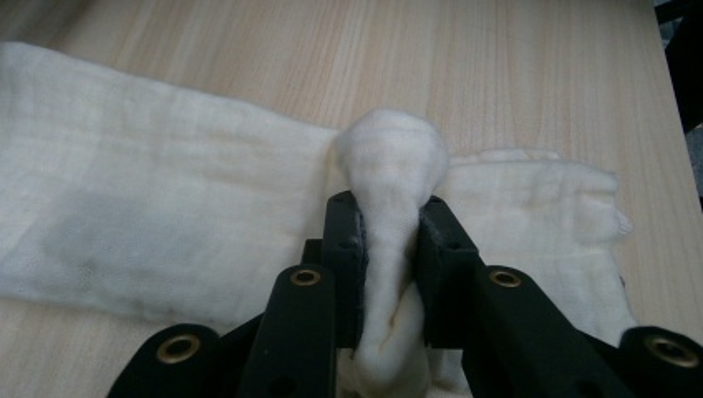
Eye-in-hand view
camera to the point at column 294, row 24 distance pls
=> 0.150 metres
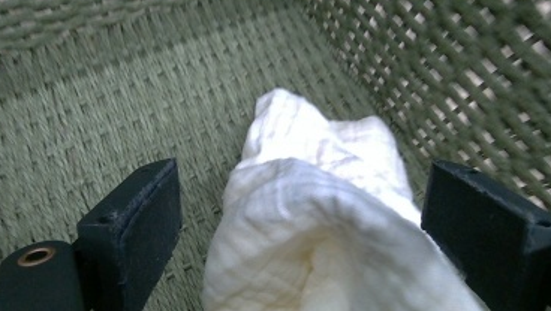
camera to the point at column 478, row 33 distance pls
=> 0.143 metres
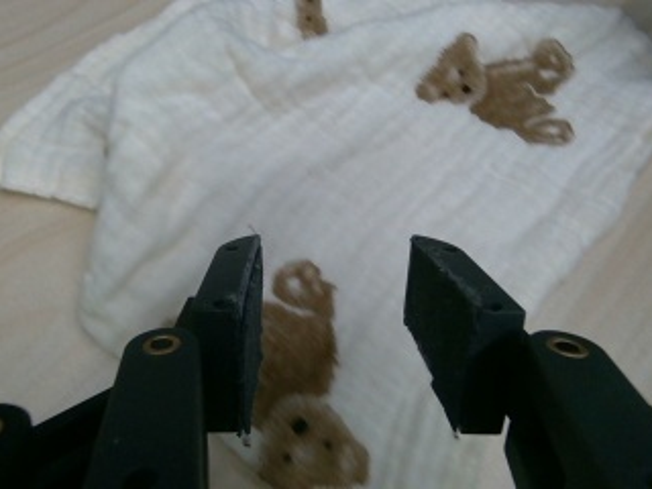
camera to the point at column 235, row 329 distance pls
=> 0.072 metres
